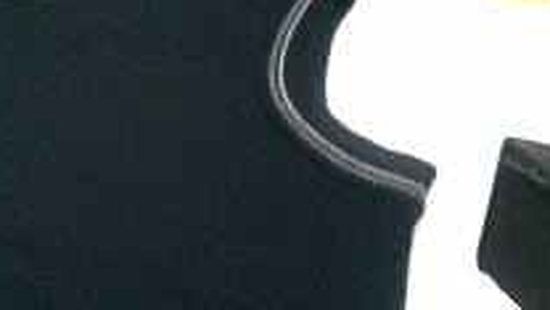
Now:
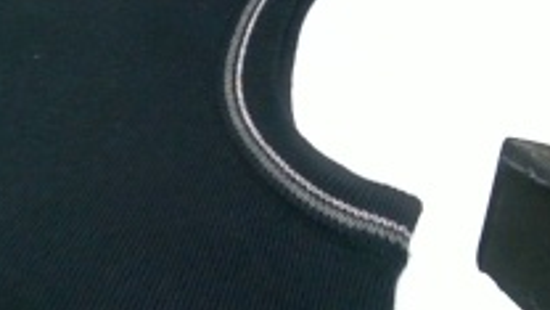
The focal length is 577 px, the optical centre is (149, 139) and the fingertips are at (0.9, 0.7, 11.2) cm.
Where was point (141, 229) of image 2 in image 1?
[202, 182]
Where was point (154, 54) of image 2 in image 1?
[208, 52]
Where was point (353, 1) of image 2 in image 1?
[380, 16]
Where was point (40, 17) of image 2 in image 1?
[109, 21]
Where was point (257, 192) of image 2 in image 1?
[298, 158]
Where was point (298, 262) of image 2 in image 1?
[332, 208]
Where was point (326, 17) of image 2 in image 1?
[357, 30]
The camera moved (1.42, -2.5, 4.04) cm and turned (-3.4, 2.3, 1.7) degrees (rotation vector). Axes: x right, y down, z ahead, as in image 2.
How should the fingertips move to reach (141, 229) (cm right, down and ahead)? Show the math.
Same point in image 1: (202, 182)
Lens distortion: small
Corrected for the turn = (202, 182) rotated by (3.4, -2.3, -1.7) degrees = (179, 146)
Disparity in y = 146 - 229 = -83 px
Pixels from centre = 146 - 139 = 7 px
Depth = (focal length * move down - pixels from centre * move ahead) / disparity = (577 * (-2.5) - 7 * 4.04) / (-83) = (-1442.5 - 28.28) / (-83) = -1470.78 / (-83) = 17.7 cm
Right of the camera = (x - centre x) * depth / focal length = (141 - 149) * 17.7 / 577 = -0.2 cm
Down from the camera = (y - centre y) * depth / focal length = (229 - 139) * 17.7 / 577 = 2.8 cm
Offset = (right, down, depth) - fingertips = (-0.2, 2.8, 17.7) - (0.9, 0.7, 11.2) = (-1.1, 2.1, 6.5) cm
Between the fingers? no
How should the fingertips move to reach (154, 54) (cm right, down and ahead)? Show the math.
Same point in image 1: (208, 52)
Lens distortion: small
Corrected for the turn = (208, 52) rotated by (3.4, -2.3, -1.7) degrees = (182, 16)
Disparity in y = 16 - 54 = -38 px
Pixels from centre = 16 - 139 = -123 px
Depth = (focal length * move down - pixels from centre * move ahead) / disparity = (577 * (-2.5) - (-123) * 4.04) / (-38) = (-1442.5 - (-496.92)) / (-38) = -945.58 / (-38) = 24.9 cm
Right of the camera = (x - centre x) * depth / focal length = (154 - 149) * 24.9 / 577 = 0.2 cm
Down from the camera = (y - centre y) * depth / focal length = (54 - 139) * 24.9 / 577 = -3.7 cm
Offset = (right, down, depth) - fingertips = (0.2, -3.7, 24.9) - (0.9, 0.7, 11.2) = (-0.7, -4.4, 13.7) cm
Between the fingers? no
